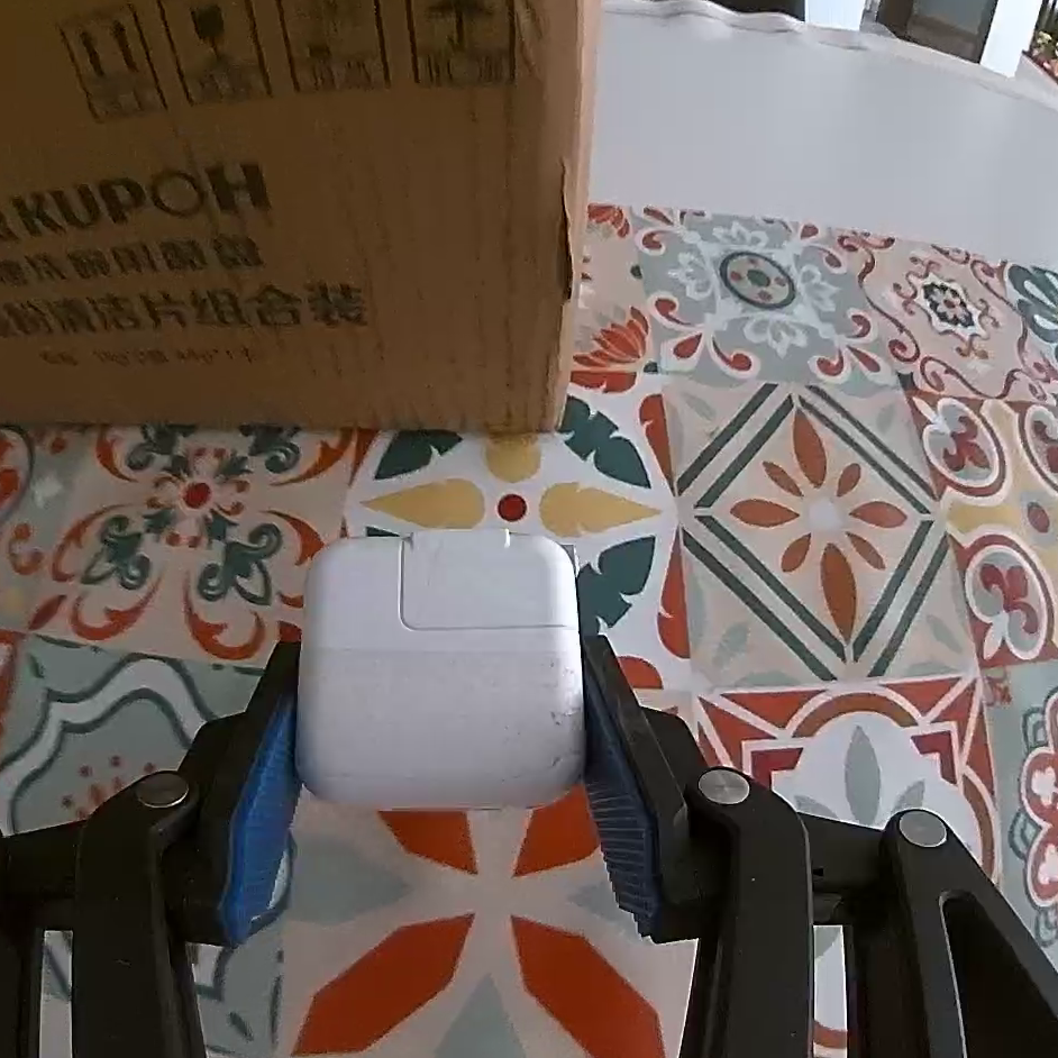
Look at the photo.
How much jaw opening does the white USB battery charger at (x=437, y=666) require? 4.4 centimeters
